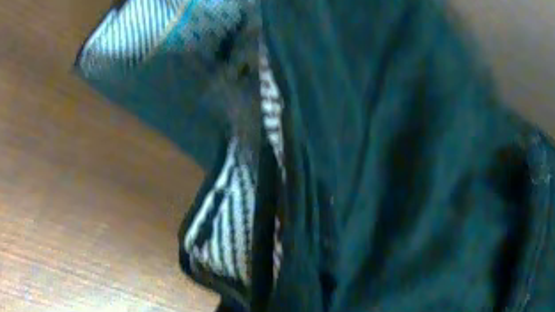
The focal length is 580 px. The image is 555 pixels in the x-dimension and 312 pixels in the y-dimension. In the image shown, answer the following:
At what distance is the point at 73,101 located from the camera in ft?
0.587

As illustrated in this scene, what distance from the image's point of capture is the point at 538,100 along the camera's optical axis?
1.006 ft

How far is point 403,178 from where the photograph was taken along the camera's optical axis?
0.251 m

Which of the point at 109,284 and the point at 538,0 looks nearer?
the point at 109,284

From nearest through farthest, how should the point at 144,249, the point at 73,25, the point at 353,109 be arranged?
the point at 73,25 → the point at 144,249 → the point at 353,109

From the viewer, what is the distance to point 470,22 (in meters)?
0.271

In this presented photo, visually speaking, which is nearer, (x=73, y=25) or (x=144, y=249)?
(x=73, y=25)

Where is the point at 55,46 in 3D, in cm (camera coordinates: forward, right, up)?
(17.4, -6.8, 3.3)

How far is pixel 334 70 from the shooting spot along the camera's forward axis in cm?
22.7

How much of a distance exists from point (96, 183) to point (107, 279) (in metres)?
0.032

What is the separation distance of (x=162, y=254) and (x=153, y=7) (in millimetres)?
84

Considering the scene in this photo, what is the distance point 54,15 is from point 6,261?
0.247ft

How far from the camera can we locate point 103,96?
0.183 metres

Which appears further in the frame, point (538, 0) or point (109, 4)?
point (538, 0)

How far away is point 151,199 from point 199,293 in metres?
0.040

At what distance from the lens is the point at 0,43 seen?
0.166 meters

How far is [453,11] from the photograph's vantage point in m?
0.264

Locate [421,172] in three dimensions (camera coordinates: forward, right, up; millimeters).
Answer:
(253, 63, -7)

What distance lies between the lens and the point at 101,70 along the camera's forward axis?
181 millimetres

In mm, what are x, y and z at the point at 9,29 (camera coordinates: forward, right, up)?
(166, -78, 37)

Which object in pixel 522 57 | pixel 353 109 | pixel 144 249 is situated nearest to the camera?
pixel 144 249

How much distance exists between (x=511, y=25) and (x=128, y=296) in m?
0.223

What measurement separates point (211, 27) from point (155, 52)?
2.2cm
